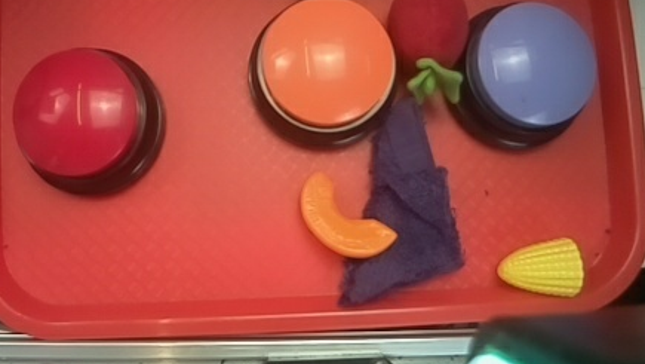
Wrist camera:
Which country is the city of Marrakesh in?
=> Marrakesh is in Morocco.
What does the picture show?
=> A red tray holds red, orange and blue dome buttons, a dark purple cloth, and toy food including an orange wedge and a yellow corn-like piece.
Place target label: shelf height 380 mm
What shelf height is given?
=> 380 mm
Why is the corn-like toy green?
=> It isn't green; the corn-like toy is yellow.
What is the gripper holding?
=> Nothing.
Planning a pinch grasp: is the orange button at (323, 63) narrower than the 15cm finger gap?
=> Yep.
